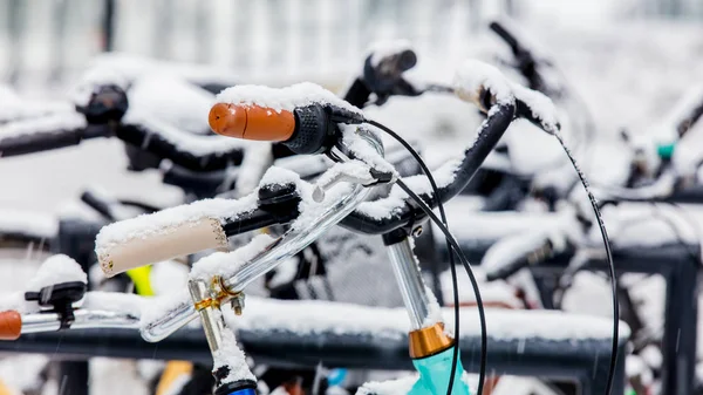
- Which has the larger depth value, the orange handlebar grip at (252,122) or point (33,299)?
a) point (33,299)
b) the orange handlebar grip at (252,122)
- a
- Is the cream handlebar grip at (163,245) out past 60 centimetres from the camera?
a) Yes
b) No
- a
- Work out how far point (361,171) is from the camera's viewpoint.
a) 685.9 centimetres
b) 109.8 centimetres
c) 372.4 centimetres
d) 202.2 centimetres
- b
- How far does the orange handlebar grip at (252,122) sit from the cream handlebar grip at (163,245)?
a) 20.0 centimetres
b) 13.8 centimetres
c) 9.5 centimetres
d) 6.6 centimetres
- b
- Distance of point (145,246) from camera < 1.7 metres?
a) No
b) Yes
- b
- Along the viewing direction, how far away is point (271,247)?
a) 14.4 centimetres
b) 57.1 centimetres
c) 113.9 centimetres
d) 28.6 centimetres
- c
